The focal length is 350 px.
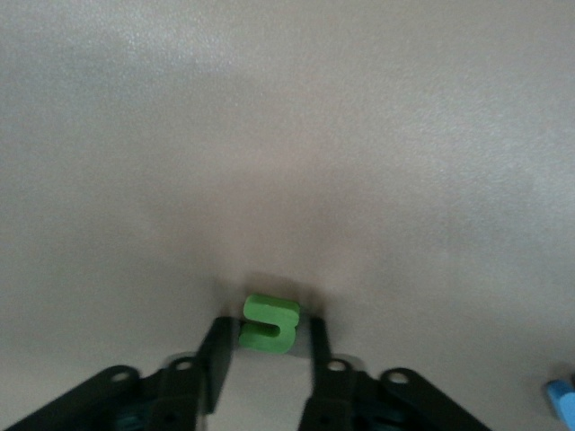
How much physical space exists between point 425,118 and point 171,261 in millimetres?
117

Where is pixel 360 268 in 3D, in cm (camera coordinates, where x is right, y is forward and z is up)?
(2.9, 14.6, -2.1)

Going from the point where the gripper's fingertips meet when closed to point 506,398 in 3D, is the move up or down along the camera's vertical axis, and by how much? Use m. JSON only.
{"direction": "down", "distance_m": 0.021}

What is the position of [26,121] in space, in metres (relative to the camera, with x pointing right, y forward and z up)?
(-0.102, 0.134, 0.038)

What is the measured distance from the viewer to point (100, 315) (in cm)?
15.4

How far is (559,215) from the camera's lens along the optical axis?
139 millimetres

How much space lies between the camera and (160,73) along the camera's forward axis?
12.8 centimetres

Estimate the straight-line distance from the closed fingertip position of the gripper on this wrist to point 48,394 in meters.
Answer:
0.11

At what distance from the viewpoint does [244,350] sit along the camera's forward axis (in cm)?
15.7

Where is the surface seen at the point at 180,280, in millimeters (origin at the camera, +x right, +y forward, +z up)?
(-47, 149, -26)

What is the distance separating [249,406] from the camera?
164 mm

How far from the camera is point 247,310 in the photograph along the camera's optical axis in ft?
0.48

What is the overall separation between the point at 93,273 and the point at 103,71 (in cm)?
8.2

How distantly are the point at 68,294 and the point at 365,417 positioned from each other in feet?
0.43

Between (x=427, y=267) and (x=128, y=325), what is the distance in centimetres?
13.3

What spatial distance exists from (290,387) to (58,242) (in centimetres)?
12.0

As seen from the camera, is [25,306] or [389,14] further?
[25,306]

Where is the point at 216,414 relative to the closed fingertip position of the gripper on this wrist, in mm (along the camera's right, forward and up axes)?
(-25, 1, -31)

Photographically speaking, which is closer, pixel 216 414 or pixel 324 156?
pixel 324 156

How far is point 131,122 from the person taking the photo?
0.436 feet

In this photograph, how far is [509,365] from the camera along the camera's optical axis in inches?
6.14

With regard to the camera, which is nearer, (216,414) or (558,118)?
(558,118)

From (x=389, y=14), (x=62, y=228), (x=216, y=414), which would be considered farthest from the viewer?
(x=216, y=414)

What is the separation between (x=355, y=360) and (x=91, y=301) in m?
0.12

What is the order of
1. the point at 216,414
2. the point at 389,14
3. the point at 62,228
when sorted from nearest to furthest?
1. the point at 389,14
2. the point at 62,228
3. the point at 216,414

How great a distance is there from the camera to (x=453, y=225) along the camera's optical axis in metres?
0.14

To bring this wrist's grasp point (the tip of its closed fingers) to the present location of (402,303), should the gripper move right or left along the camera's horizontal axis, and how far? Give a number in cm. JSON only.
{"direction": "right", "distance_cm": 5.9}
